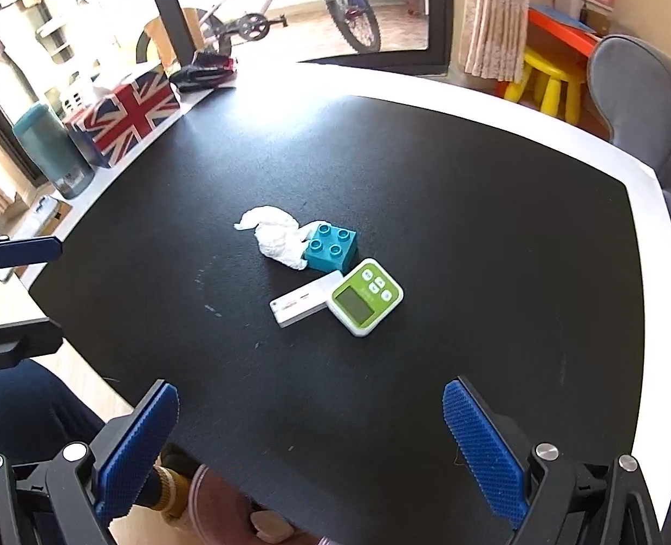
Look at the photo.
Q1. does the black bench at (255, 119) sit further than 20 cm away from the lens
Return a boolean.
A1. True

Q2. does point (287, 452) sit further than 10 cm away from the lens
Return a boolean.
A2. True

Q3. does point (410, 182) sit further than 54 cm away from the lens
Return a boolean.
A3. False

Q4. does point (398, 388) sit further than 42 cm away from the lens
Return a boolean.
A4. False

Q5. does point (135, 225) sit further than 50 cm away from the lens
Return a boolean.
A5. False

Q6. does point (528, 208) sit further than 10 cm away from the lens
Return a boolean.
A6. True

